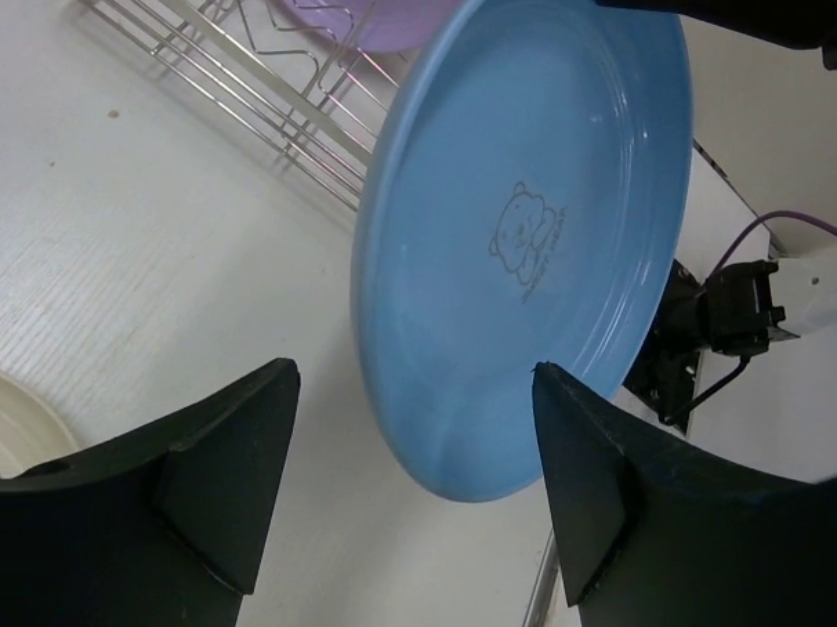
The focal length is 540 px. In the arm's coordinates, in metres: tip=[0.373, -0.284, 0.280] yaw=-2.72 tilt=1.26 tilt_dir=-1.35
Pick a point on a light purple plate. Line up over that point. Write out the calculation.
Light purple plate: at (412, 4)
Spot straight below the gripper: (388, 382)
Gap right in the image ≈ 0.087 m
Gap up in the image ≈ 0.340 m
Image right, in the arm's axes = (cos(yaw), sin(yaw)) = (cos(-2.72), sin(-2.72)) = (-0.912, -0.409)
Image up, in the arm's axes = (-sin(yaw), cos(yaw)) = (0.409, -0.912)
Move = gap right × image right + gap up × image up = 0.087 × (-0.912, -0.409) + 0.340 × (0.409, -0.912) = (0.060, -0.346) m
Target = tip + move = (0.373, -0.284) + (0.060, -0.346) = (0.433, -0.630) m
Length of the move = √(0.060² + (-0.346)²) = 0.351 m
Lined up to begin with (within 0.02 m)? 0.351 ≥ 0.02, so no
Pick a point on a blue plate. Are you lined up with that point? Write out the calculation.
Blue plate: at (522, 207)
Spot straight below the gripper: (388, 382)
Gap right in the image ≈ 0.055 m
Gap up in the image ≈ 0.075 m
Image right, in the arm's axes = (cos(yaw), sin(yaw)) = (cos(-2.72), sin(-2.72)) = (-0.912, -0.409)
Image up, in the arm's axes = (-sin(yaw), cos(yaw)) = (0.409, -0.912)
Move = gap right × image right + gap up × image up = 0.055 × (-0.912, -0.409) + 0.075 × (0.409, -0.912) = (-0.019, -0.091) m
Target = tip + move = (0.373, -0.284) + (-0.019, -0.091) = (0.354, -0.375) m
Length of the move = √((-0.019)² + (-0.091)²) = 0.093 m
Lined up (within 0.02 m)? 0.093 ≥ 0.02, so no
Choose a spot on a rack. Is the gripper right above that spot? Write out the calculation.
Rack: at (225, 35)
Spot straight below the gripper: (388, 382)
Gap right in the image ≈ -0.047 m
Gap up in the image ≈ 0.227 m
Image right, in the arm's axes = (cos(yaw), sin(yaw)) = (cos(-2.72), sin(-2.72)) = (-0.912, -0.409)
Image up, in the arm's axes = (-sin(yaw), cos(yaw)) = (0.409, -0.912)
Move = gap right × image right + gap up × image up = -0.047 × (-0.912, -0.409) + 0.227 × (0.409, -0.912) = (0.136, -0.188) m
Target = tip + move = (0.373, -0.284) + (0.136, -0.188) = (0.509, -0.472) m
Length of the move = √(0.136² + (-0.188)²) = 0.232 m
Lined up (within 0.02 m)? 0.232 ≥ 0.02, so no
